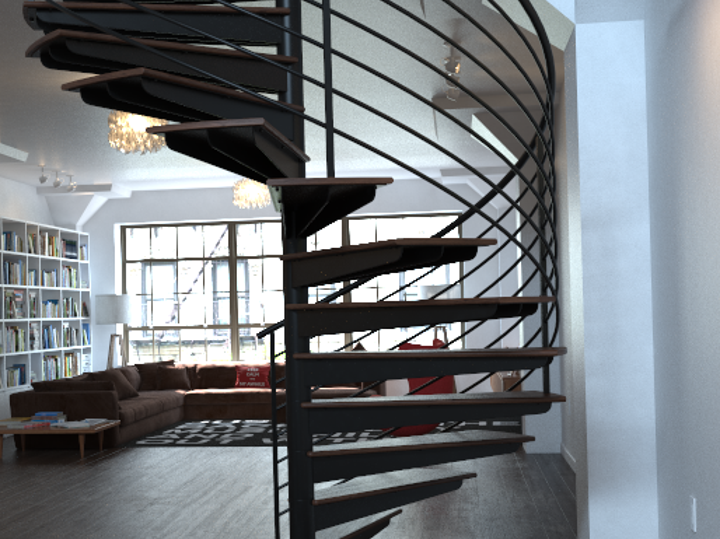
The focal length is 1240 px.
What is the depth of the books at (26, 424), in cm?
1159.0
